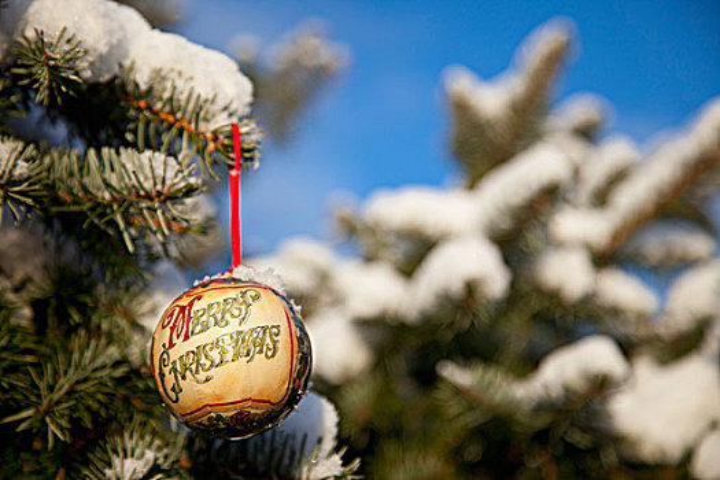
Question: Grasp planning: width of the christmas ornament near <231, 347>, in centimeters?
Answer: Approx. 6.7 cm

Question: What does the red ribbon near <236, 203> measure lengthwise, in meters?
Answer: Approx. 0.067 m

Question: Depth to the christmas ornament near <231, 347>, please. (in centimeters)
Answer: Approx. 37.3 cm

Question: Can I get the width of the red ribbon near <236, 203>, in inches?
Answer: Approx. 0.2 in

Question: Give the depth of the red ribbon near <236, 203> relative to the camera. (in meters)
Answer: Approx. 0.415 m

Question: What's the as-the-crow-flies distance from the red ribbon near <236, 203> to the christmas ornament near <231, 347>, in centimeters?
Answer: Approx. 7.6 cm

